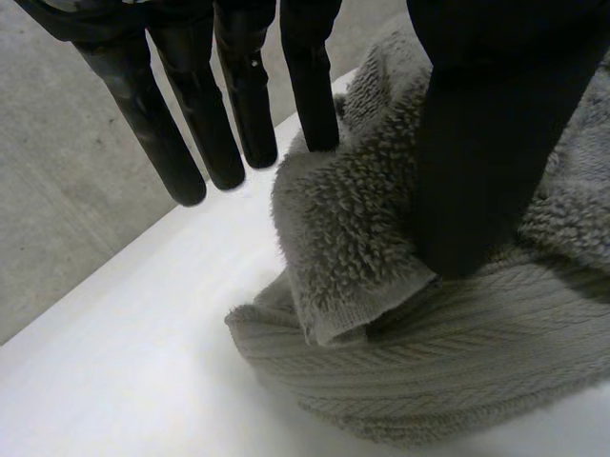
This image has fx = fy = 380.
Question: what depth is pixel (46, 159) at
A rough figure will do. Answer in a sentence.
Answer: Pixel (46, 159) has a depth from the camera of 21 inches.

Question: I want to know how far pixel (278, 117) is from the camera. A rough figure will do. Answer in a sentence.
Answer: The distance between the camera and pixel (278, 117) comes out to 31 inches.

Question: Judging from the image, how far is pixel (101, 142) from pixel (278, 117)? A rough figure will do. Answer in a sentence.
Answer: The actual distance between pixel (101, 142) and pixel (278, 117) is close to 14 inches.

Question: What's the camera depth reading for pixel (2, 340)? A rough figure will do. Answer in a sentence.
Answer: The distance from the camera to pixel (2, 340) is 20 inches.

Question: How far are pixel (20, 155) and pixel (46, 159) from each other? A rough figure will do. Answer in a sentence.
Answer: As the crow flies, pixel (20, 155) to pixel (46, 159) is 1 inch.

Question: Where along the depth axis is pixel (16, 64), counting from the camera? A rough figure will do. Answer in a sentence.
Answer: Pixel (16, 64) sits 20 inches from the camera.

Question: Which of pixel (130, 168) or pixel (20, 155) is the shorter distance from the camera? Answer in a sentence.
Answer: Out of pixel (130, 168) and pixel (20, 155), closest to the camera is pixel (20, 155).

Question: How far back from the lens is pixel (101, 142)? A rough figure will do. Answer in a sentence.
Answer: Relative to the camera, pixel (101, 142) sits at a depth of 23 inches.

